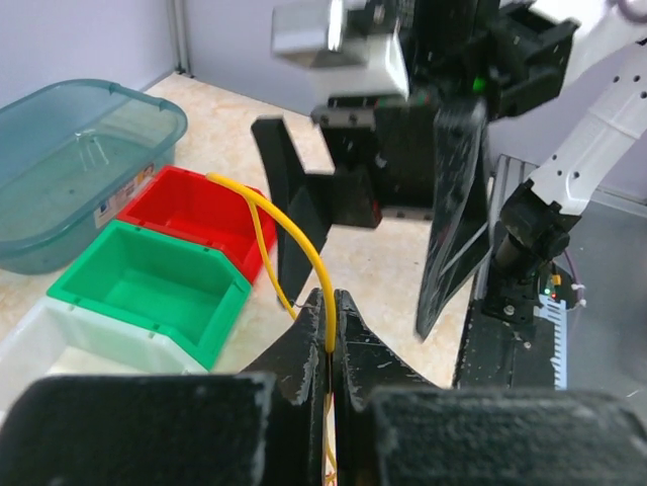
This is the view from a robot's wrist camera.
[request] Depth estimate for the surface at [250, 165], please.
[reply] It's roughly 76.0 cm from the lens.
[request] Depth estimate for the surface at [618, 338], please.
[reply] It's roughly 59.1 cm from the lens.
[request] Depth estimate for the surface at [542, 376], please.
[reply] It's roughly 53.4 cm from the lens.
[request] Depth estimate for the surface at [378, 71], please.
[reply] It's roughly 22.6 cm from the lens.
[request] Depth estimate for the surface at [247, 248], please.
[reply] It's roughly 62.6 cm from the lens.
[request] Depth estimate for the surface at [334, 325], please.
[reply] It's roughly 10.7 cm from the lens.
